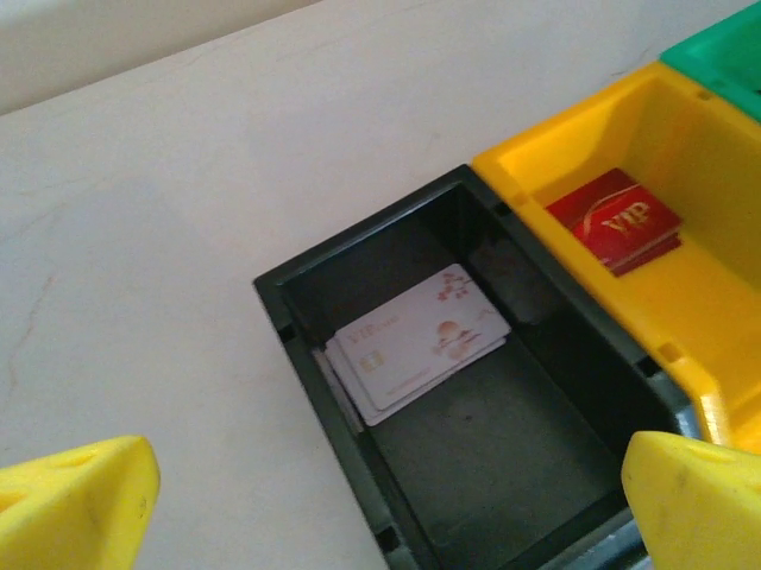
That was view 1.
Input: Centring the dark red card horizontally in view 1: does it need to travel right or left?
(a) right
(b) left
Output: (b) left
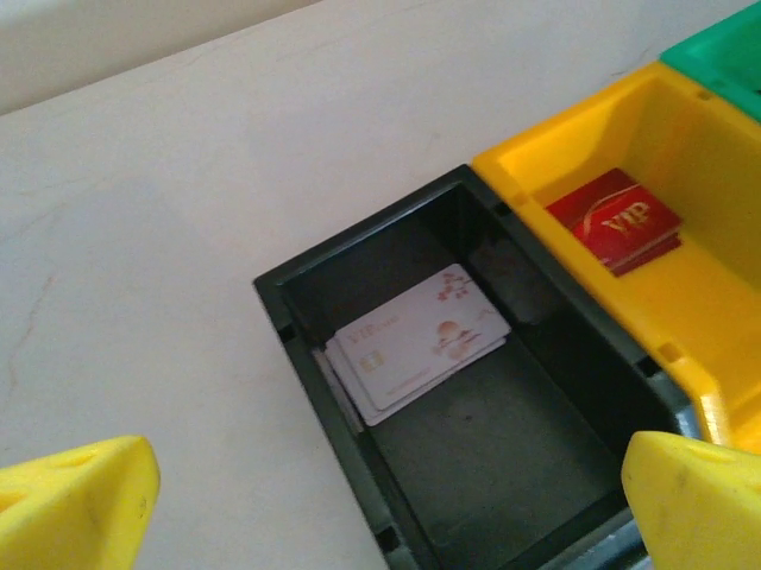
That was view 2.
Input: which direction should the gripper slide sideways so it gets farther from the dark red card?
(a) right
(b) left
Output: (b) left
